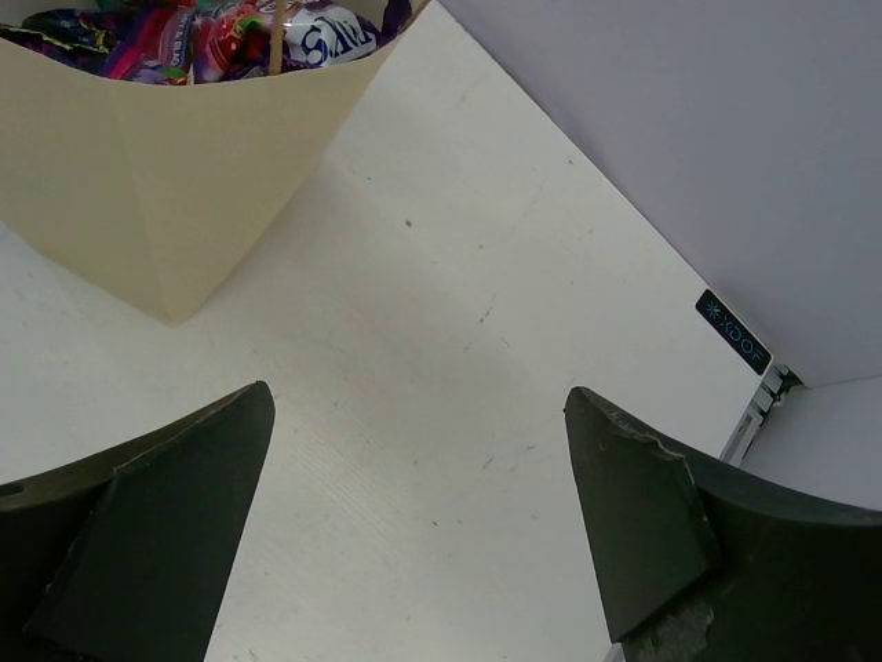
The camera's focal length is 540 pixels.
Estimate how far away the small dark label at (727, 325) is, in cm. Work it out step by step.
Real size ≈ 11.0 cm
Edge pixels: (701, 298), (767, 366)
Size in the image = sqrt((767 - 701)^2 + (366 - 298)^2) = 95 px
Distance from the camera = focal length * real size / size in the image = 540 * 11.0 / 95 = 62.5 cm
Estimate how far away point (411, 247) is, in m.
0.501
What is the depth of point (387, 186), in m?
0.509
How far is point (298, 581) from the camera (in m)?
0.403
